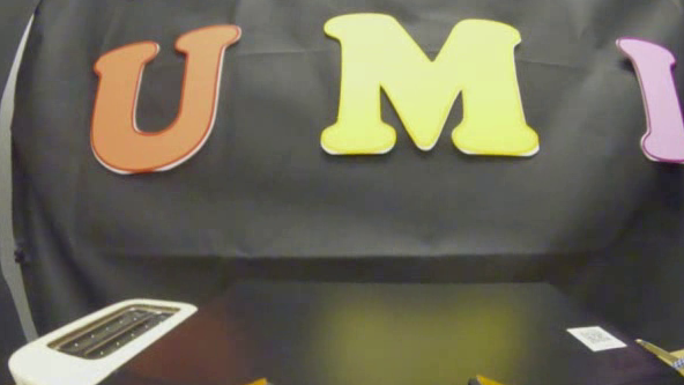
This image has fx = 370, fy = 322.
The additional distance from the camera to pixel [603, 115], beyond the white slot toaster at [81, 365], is 0.35 metres.
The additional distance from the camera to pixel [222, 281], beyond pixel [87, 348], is 0.33 metres.
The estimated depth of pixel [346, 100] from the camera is 0.58 metres.
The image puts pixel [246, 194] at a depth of 0.56 metres.
